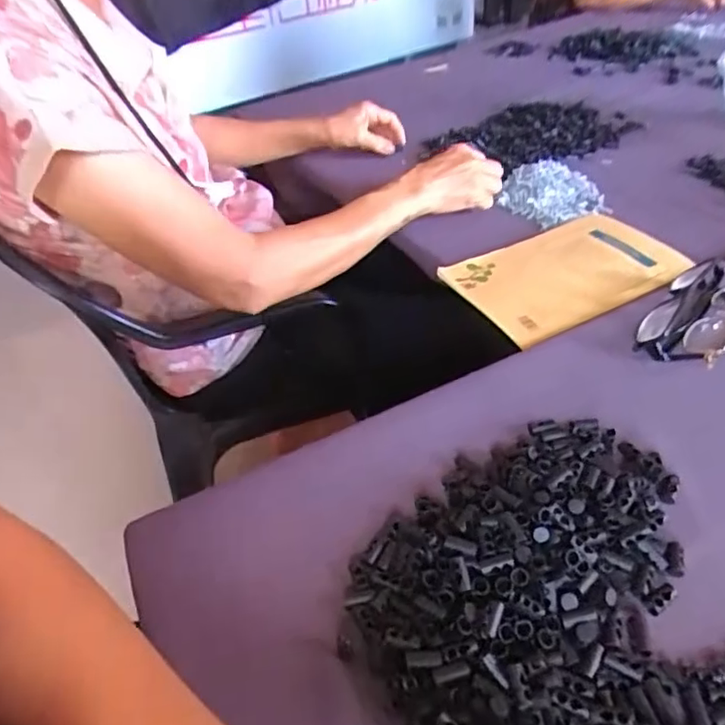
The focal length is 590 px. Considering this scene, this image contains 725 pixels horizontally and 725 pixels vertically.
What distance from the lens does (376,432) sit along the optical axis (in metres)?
0.424

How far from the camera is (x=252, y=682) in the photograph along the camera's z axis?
307mm

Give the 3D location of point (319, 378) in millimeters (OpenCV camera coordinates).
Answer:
(-56, 20, 767)

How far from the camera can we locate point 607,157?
2.675ft

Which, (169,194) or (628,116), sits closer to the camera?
(169,194)

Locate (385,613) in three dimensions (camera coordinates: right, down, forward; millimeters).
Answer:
(13, 137, 320)

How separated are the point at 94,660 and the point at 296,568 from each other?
12.3 cm

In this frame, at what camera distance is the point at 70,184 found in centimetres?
50.4

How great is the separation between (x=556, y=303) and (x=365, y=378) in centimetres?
29.8

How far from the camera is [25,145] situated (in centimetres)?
46.3

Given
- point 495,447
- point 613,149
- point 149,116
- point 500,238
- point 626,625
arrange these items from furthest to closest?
point 613,149, point 500,238, point 149,116, point 495,447, point 626,625

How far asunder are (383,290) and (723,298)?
1.144ft

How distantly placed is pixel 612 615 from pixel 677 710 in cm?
4.8

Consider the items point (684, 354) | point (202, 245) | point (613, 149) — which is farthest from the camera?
point (613, 149)

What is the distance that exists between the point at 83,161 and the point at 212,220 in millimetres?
111

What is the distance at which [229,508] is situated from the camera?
385 mm

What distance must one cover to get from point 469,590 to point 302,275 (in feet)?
1.189

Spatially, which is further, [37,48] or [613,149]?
[613,149]

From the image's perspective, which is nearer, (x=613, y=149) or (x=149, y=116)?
(x=149, y=116)

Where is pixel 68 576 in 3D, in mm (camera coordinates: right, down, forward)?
(-148, 108, 295)

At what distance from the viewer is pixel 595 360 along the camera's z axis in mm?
467

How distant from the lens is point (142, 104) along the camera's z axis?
0.629 metres

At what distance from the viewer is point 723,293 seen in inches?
19.78
